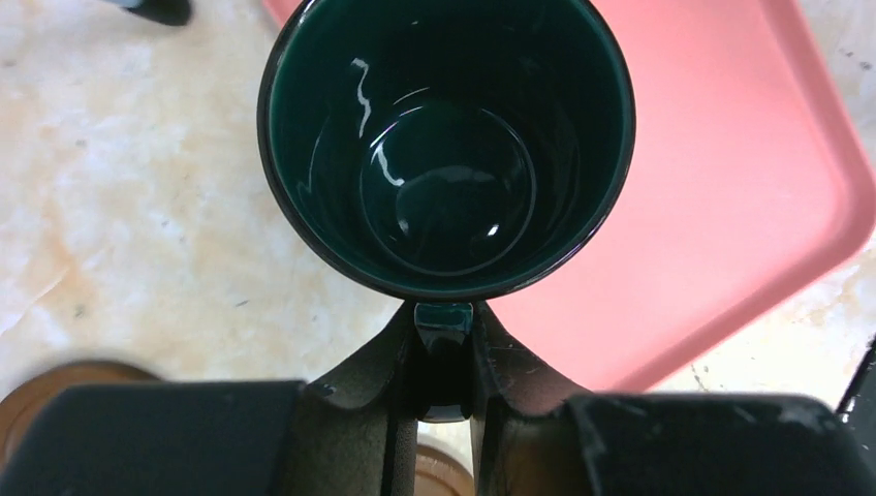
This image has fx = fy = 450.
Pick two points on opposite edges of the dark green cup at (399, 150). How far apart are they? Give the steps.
Real size ≈ 8.7 cm
Edges: (261, 150), (631, 150)
Apparent size = 631 - 261 = 370 px
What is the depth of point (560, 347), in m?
0.26
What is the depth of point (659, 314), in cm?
25.7
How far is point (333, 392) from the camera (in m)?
0.07
